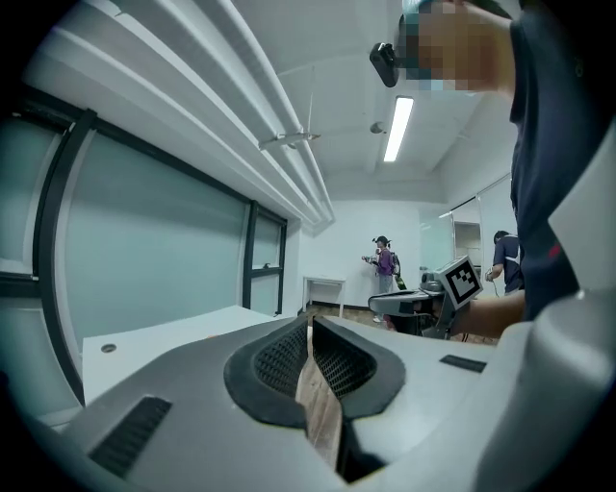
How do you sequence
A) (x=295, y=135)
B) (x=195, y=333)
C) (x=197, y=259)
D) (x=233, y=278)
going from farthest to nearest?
(x=233, y=278) → (x=197, y=259) → (x=295, y=135) → (x=195, y=333)

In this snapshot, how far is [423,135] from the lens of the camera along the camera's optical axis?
1951 millimetres

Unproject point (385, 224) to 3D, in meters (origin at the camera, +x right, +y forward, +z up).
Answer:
(1.716, 3.056, 0.465)

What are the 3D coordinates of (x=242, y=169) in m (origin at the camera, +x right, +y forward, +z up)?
(-0.590, 1.118, 0.659)

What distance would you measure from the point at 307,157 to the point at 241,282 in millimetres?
1546

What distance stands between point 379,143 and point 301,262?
2.706m

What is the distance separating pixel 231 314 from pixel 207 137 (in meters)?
1.210

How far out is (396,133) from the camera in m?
1.540

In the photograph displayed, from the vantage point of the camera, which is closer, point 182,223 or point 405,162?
point 182,223

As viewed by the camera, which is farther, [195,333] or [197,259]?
[197,259]

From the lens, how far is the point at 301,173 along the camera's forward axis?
1.548 m

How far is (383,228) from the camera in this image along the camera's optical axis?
3.060 m

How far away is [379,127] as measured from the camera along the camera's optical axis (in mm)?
1648

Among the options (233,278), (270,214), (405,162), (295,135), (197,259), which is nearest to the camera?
(295,135)

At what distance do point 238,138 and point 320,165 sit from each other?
8.988ft

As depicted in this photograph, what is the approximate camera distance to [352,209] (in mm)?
3309

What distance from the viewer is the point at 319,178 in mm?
1564

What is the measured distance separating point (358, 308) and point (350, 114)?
378.4 cm

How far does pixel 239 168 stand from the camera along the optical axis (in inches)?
42.66

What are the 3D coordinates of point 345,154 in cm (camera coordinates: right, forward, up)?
(77.7, 284.5, 200.1)

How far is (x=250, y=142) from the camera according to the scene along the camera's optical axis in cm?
102.3

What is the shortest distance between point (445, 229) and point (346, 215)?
2377mm

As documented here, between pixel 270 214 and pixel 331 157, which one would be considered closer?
pixel 270 214
